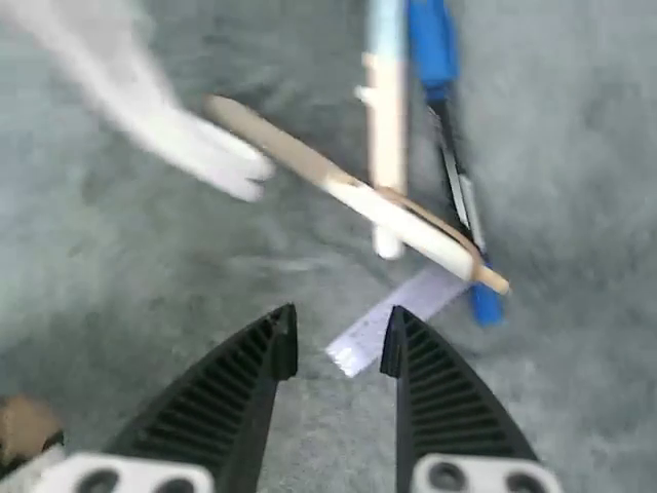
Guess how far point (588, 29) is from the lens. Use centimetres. Measured from the camera, point (588, 29) is 18.2 centimetres away.
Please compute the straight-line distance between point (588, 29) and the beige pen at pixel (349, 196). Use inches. As the crow flies, point (588, 29) to the beige pen at pixel (349, 196) is 4.5 inches.
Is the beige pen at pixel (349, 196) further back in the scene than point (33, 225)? no
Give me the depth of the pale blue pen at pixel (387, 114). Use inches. Along the camera's viewing axis, the pale blue pen at pixel (387, 114) is 7.2 inches out.
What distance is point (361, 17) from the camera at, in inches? Point (361, 17) sits 7.5 inches from the camera.
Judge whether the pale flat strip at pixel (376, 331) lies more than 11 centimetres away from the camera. yes
